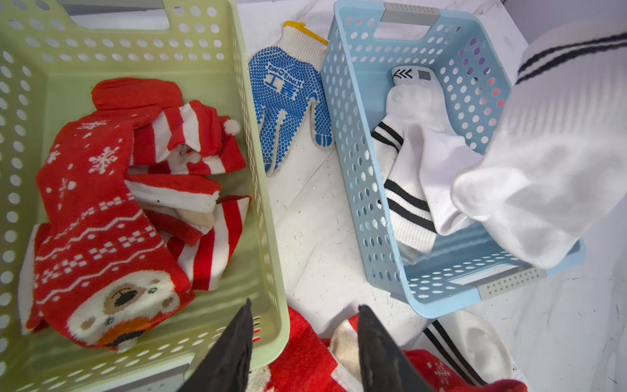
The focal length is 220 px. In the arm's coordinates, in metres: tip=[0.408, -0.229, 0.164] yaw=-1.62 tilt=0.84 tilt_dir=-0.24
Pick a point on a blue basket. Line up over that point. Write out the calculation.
Blue basket: at (352, 170)
Going straight down, the gripper lands at: (291, 303)
Offset right in the image ≈ 0.071 m
Offset up in the image ≈ 0.119 m
Image right, in the arm's axes = (cos(yaw), sin(yaw)) = (cos(-1.62), sin(-1.62)) = (-0.049, -0.999)
Image up, in the arm's axes = (-sin(yaw), cos(yaw)) = (0.999, -0.049)
Move = offset right · image right + offset up · image up = 0.071 · (-0.049, -0.999) + 0.119 · (0.999, -0.049) = (0.115, -0.077) m
Goal = tip + move = (0.408, -0.229) + (0.115, -0.077) = (0.523, -0.306) m
Length of the move = √(0.115² + (-0.077)²) = 0.138 m
Lined up to begin with (within 0.02 m)? 0.138 ≥ 0.02, so no
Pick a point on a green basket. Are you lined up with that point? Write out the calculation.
Green basket: at (257, 170)
Going straight down, the gripper lands at: (291, 303)
Offset right in the image ≈ -0.028 m
Offset up in the image ≈ 0.089 m
Image right, in the arm's axes = (cos(yaw), sin(yaw)) = (cos(-1.62), sin(-1.62)) = (-0.049, -0.999)
Image up, in the arm's axes = (-sin(yaw), cos(yaw)) = (0.999, -0.049)
Move = offset right · image right + offset up · image up = -0.028 · (-0.049, -0.999) + 0.089 · (0.999, -0.049) = (0.090, 0.024) m
Goal = tip + move = (0.408, -0.229) + (0.090, 0.024) = (0.498, -0.205) m
Length of the move = √(0.090² + 0.024²) = 0.093 m
Lined up (within 0.02 m)? 0.093 ≥ 0.02, so no
